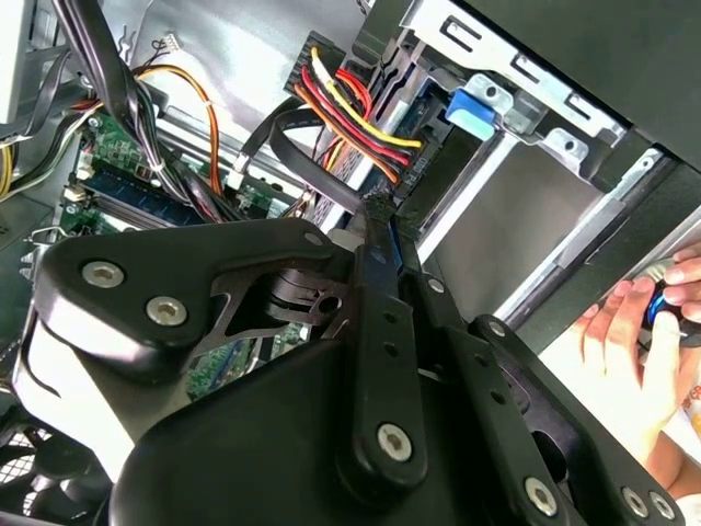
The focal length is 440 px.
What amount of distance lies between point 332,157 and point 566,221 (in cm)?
12.2

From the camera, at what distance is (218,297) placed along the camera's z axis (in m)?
0.10

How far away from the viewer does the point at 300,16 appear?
0.876 ft

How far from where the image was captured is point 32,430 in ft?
1.09

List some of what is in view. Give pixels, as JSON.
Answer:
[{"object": "black flat disk wire", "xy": [287, 126]}]

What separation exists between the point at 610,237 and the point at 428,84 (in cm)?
8.5

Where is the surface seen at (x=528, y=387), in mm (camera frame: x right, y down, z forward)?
(44, 31, 105)

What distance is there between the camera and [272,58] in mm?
280

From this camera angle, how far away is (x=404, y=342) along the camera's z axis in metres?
0.09

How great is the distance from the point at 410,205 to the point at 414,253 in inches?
1.44

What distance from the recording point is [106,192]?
0.922ft

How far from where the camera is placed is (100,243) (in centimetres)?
7.6

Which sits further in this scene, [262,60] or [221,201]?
[262,60]

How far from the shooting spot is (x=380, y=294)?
0.322ft

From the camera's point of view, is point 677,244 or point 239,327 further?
point 677,244

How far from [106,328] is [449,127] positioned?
12.8 centimetres

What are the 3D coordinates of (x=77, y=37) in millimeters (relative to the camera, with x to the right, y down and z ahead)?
(-101, -83, 161)

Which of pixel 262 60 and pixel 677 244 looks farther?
pixel 677 244
